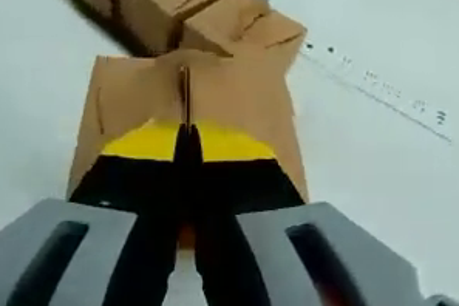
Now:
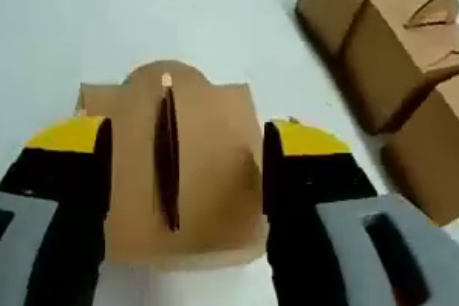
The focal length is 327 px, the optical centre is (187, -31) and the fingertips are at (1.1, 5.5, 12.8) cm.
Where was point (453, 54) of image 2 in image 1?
out of view
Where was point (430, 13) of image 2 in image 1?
out of view
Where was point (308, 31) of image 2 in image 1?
[84, 7]
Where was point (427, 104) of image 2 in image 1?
[186, 37]
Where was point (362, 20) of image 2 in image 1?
out of view
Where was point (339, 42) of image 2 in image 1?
[109, 9]
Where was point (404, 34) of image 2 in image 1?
out of view
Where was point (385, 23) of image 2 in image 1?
out of view
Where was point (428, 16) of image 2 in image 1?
out of view
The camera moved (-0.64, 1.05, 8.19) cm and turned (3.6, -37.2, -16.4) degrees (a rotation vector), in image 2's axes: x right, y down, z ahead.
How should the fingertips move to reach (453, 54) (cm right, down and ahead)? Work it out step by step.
Same point in image 1: out of view, so can't triangulate
Depth by eye: about 18.9 cm
Right of the camera: about 21.2 cm
Down from the camera: about 6.9 cm
From the fingertips = (right, down, depth) - fingertips = (21.2, 6.9, 18.9) - (1.1, 5.5, 12.8) = (20.1, 1.4, 6.1) cm
Is that point where the fingertips would close? no
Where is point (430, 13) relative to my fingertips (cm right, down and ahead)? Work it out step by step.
Same point in image 1: out of view, so can't triangulate
Depth by eye: about 21.5 cm
Right of the camera: about 20.2 cm
Down from the camera: about 3.7 cm
From the fingertips = (right, down, depth) - fingertips = (20.2, 3.7, 21.5) - (1.1, 5.5, 12.8) = (19.1, -1.8, 8.7) cm
Is that point where the fingertips would close? no
